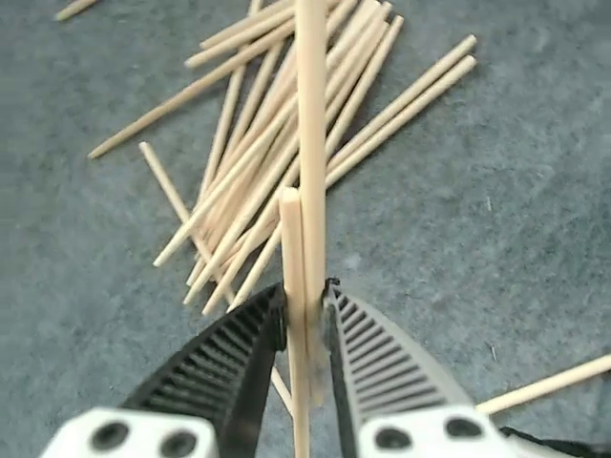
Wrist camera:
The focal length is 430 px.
distance from camera to the surface at (127, 132)? (Unit: millimeters)
Answer:
259
Can you measure the surface at (294, 287) to the surface at (441, 127)? (Unit: millimeters)
Answer:
142
The surface at (142, 362) — depth? (Unit: millimeters)
Answer:
272
